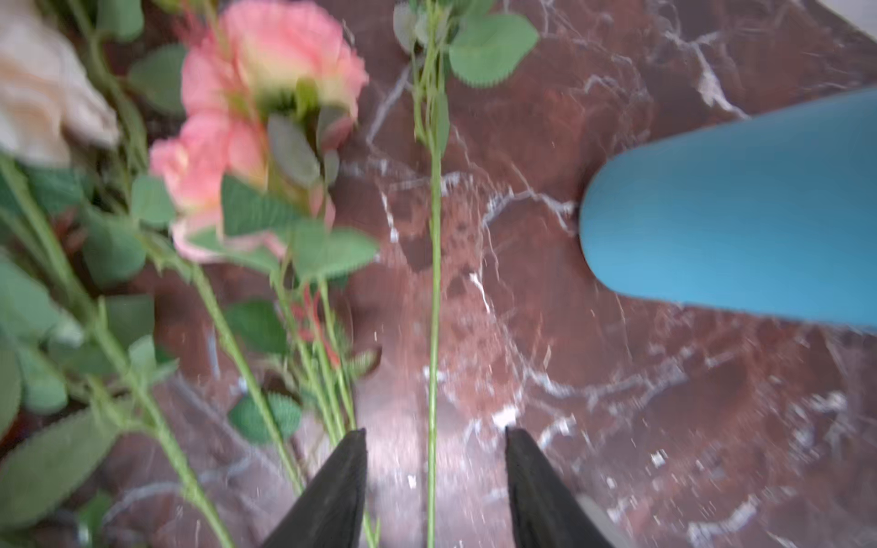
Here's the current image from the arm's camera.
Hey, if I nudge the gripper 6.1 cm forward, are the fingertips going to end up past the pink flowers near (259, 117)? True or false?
false

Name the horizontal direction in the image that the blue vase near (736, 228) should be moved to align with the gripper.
left

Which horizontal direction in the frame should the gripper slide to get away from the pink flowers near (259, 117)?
right

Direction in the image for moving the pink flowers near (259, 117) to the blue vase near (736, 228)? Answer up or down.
down

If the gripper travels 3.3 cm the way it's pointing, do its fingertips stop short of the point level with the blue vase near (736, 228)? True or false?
true

